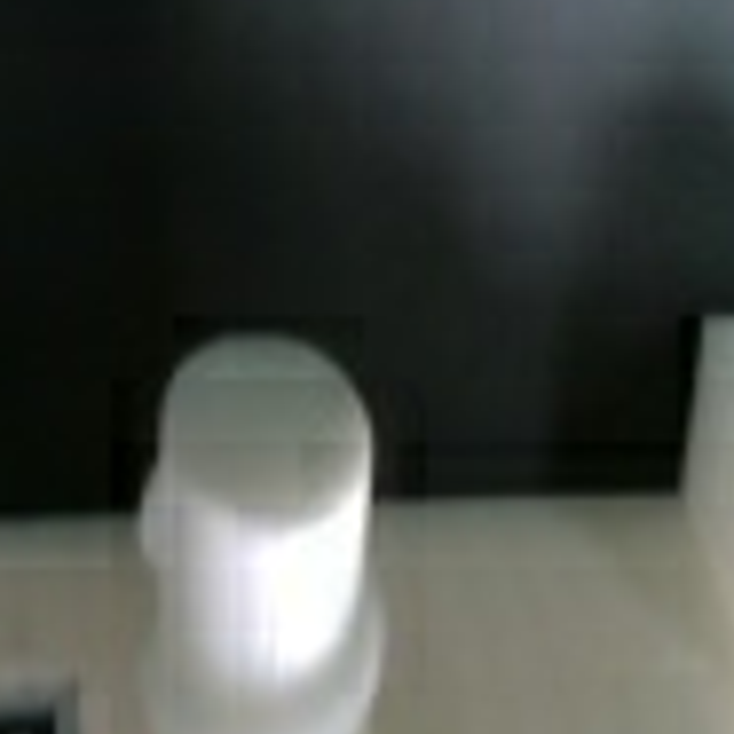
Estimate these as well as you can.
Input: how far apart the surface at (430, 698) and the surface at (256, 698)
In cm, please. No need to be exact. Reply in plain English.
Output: Looks like 3 cm.
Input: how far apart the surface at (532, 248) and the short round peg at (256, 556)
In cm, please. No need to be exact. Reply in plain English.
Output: Looks like 6 cm.
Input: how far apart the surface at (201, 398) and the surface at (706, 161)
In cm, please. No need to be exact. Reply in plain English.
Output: Looks like 7 cm.
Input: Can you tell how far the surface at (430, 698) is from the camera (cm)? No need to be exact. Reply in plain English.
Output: The depth is 14 cm.
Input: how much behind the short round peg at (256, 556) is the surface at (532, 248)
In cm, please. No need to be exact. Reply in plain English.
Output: Depth difference is 4 cm.
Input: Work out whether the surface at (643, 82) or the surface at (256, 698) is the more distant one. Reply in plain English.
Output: The surface at (643, 82) is deeper.
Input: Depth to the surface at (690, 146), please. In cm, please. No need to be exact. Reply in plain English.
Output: 16 cm from the camera.
